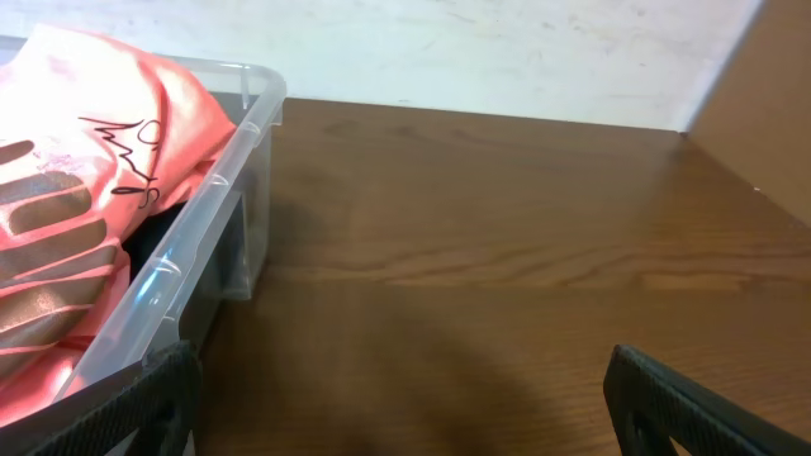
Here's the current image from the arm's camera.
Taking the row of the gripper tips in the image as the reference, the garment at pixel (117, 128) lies above it.
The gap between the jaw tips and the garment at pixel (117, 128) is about 0.153 metres.
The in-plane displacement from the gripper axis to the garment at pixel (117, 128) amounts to 0.115 metres left and 0.039 metres up.
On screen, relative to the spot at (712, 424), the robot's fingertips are higher.
